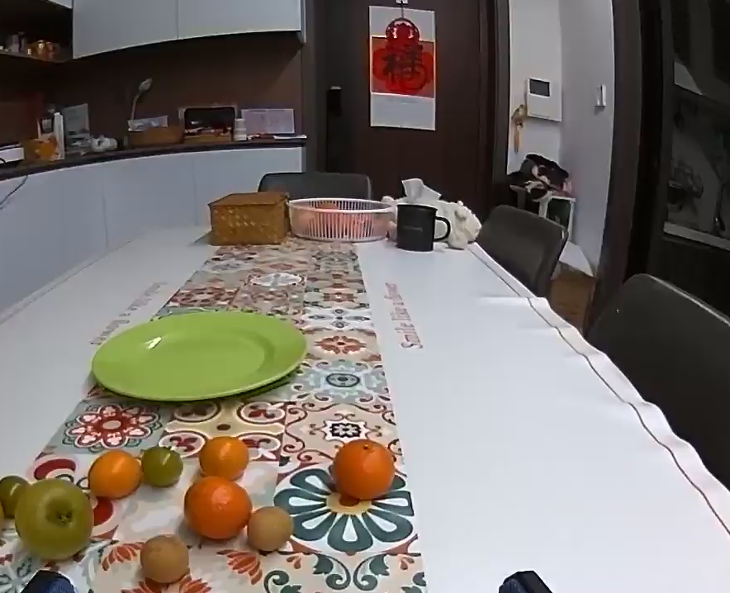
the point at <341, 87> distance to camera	242.4 cm
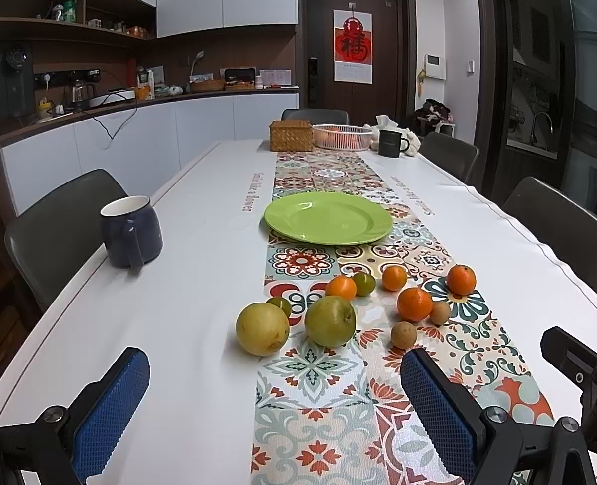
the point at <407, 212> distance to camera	58.8 cm
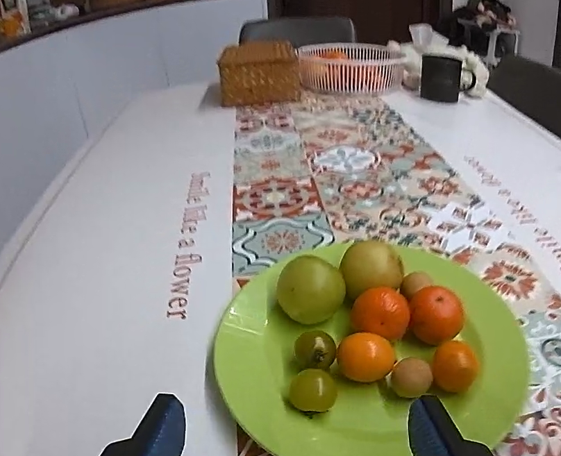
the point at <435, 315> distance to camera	26.5 cm
